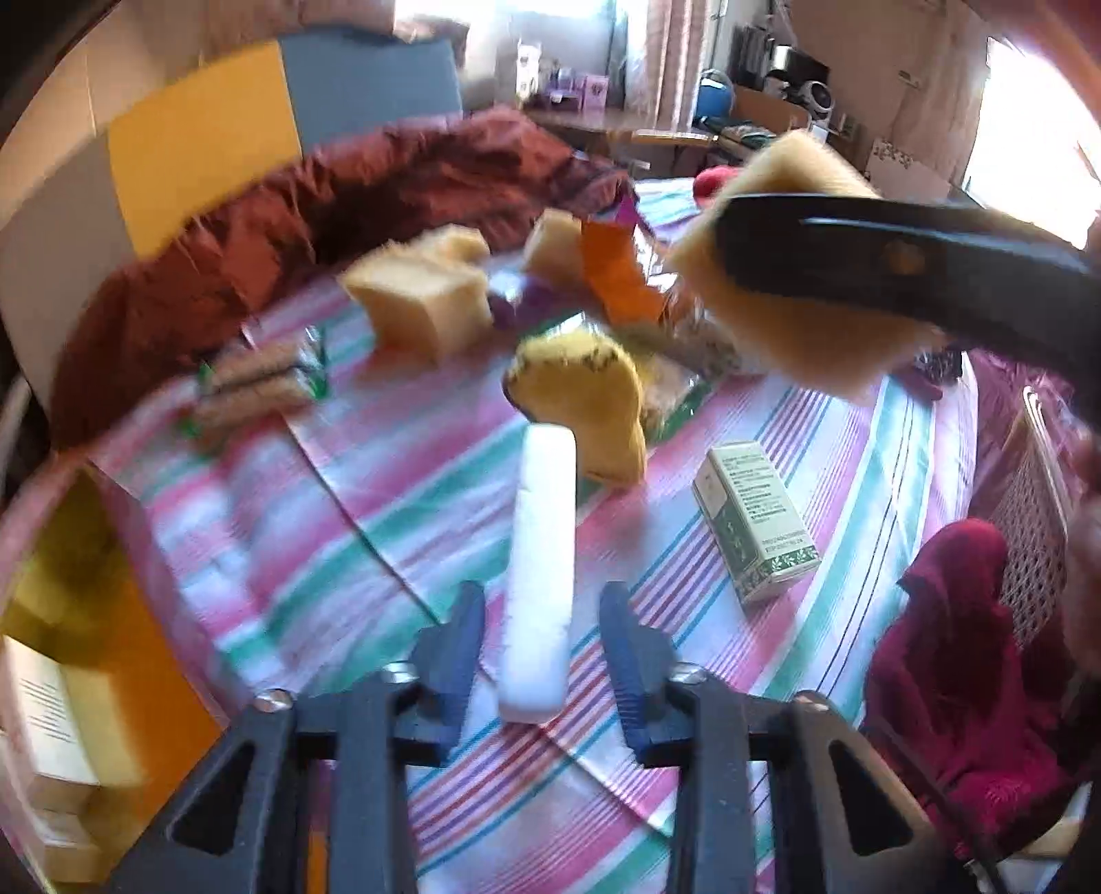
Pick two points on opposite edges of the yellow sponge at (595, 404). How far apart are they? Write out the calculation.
Physical size: about 7.5 cm
Edges: (530, 338), (645, 454)
Size in pixels = sqrt((645 - 530)^2 + (454 - 338)^2) = 163 px
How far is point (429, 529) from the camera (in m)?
0.191
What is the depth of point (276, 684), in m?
0.147
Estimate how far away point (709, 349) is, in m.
0.258
